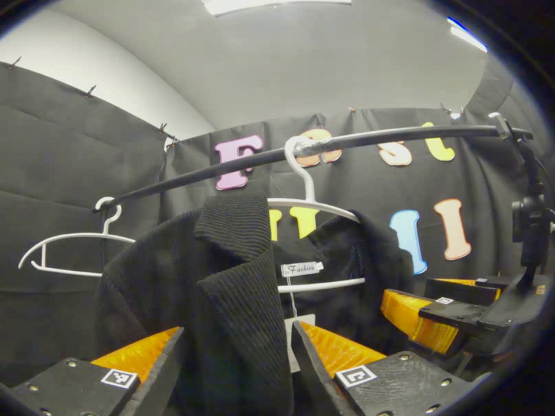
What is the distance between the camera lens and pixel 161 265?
0.15m

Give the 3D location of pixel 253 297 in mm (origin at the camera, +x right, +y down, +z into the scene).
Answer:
(-13, 60, 120)

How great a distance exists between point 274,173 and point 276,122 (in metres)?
0.39

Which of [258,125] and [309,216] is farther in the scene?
[258,125]

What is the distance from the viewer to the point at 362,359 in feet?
0.26

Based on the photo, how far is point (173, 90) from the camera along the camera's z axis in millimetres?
1952

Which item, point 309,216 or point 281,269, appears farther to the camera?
point 309,216

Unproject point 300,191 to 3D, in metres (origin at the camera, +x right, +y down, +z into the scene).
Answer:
(0.104, -0.084, 0.985)

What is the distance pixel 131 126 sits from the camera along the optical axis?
1.01 metres

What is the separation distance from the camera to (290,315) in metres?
0.23

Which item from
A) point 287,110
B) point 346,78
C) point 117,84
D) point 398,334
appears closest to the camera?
point 398,334

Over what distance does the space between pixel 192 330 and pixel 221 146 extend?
1213mm

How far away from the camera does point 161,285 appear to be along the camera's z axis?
5.53 inches

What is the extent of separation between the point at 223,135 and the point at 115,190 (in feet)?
2.35

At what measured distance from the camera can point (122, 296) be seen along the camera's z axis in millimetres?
125

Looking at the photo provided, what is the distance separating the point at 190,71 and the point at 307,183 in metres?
2.47

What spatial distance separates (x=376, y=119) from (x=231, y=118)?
2236 millimetres

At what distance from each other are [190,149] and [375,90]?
2.30m

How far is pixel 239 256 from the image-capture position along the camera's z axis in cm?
13.5

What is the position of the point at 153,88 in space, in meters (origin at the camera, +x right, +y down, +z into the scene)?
(-1.139, -1.374, 1.601)

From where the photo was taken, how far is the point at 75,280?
1.745 ft

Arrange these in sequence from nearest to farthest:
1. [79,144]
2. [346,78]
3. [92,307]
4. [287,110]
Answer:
[92,307], [79,144], [346,78], [287,110]

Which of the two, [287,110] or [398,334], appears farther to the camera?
[287,110]
